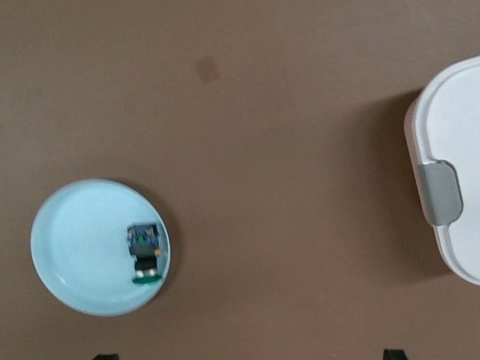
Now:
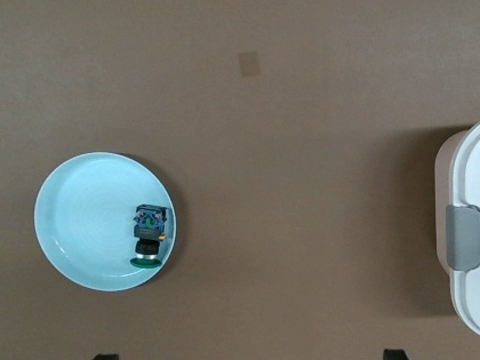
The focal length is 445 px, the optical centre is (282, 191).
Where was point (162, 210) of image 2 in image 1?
[153, 226]
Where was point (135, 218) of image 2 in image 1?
[128, 238]
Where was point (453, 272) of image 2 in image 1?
[436, 228]
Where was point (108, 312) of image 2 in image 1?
[120, 334]
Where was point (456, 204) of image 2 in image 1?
[425, 162]
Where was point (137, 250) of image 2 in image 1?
[136, 269]
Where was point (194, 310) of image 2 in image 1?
[203, 315]
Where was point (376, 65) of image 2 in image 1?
[329, 46]
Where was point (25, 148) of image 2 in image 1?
[10, 191]
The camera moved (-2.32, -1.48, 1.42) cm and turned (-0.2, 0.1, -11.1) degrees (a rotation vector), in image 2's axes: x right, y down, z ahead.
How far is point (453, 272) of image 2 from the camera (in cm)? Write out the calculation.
Match in image 1: (436, 228)
Lens distortion: small
Without the rotation = (436, 228) rotated by (0.2, -0.1, 11.1) degrees = (425, 255)
Shift in x = 425 - 453 = -28 px
Pixels from centre = 425 - 282 = 143 px
Depth = (focal length * move right - pixels from centre * move ahead) / shift = (445 * (-2.32) - 143 * 1.42) / (-28) = (-1032.4 - 203.06) / (-28) = -1235.46 / (-28) = 44.1 cm
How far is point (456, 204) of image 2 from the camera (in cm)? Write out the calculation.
Match in image 1: (425, 162)
Lens distortion: small
Without the rotation = (425, 162) rotated by (0.2, -0.1, 11.1) degrees = (427, 188)
Shift in x = 427 - 456 = -29 px
Pixels from centre = 427 - 282 = 145 px
Depth = (focal length * move right - pixels from centre * move ahead) / shift = (445 * (-2.32) - 145 * 1.42) / (-29) = (-1032.4 - 205.9) / (-29) = -1238.3 / (-29) = 42.7 cm
